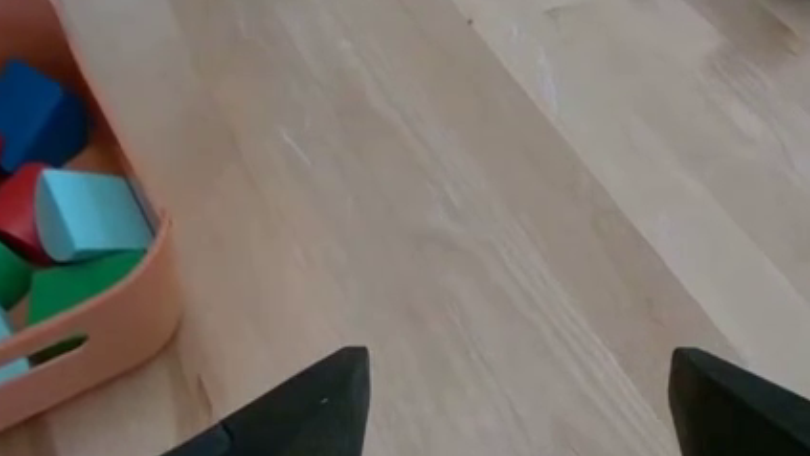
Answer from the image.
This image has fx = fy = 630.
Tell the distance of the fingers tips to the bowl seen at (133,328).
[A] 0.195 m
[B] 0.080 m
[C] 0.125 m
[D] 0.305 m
C
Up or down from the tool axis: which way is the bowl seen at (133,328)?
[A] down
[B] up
A
